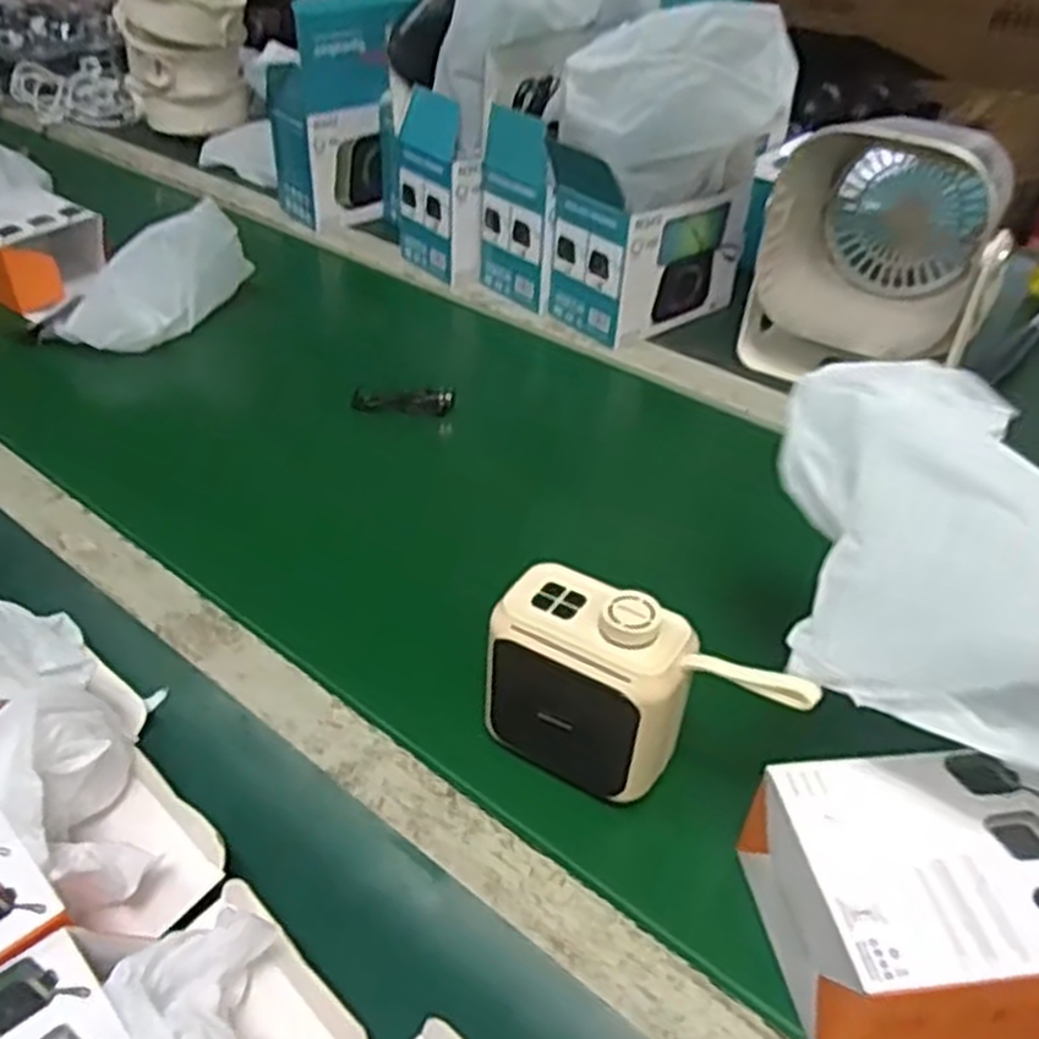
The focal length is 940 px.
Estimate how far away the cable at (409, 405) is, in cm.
69.9
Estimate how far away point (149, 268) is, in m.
0.72
